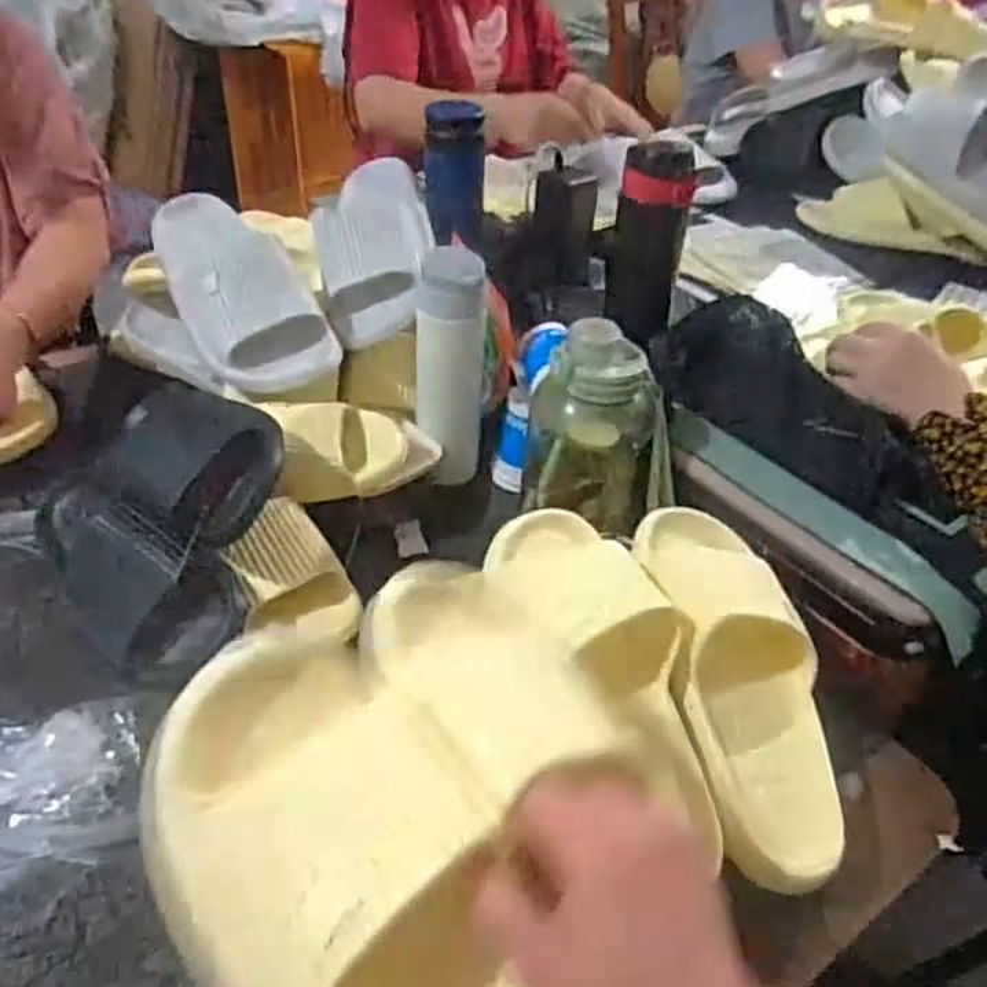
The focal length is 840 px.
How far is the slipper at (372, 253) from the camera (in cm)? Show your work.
Edges: (362, 165), (390, 338)
Physical size across the view ~ 19.2 cm
Size in the image = sqrt((390 - 362)**2 + (338 - 165)**2) = 175 px
Depth = focal length * physical size / size in the image = 840 * 19.2 / 175 = 92.2 cm
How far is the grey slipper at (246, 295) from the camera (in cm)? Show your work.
Edges: (189, 193), (291, 393)
Physical size across the view ~ 21.4 cm
Size in the image = sqrt((291 - 189)**2 + (393 - 193)**2) = 225 px
Depth = focal length * physical size / size in the image = 840 * 21.4 / 225 = 79.9 cm
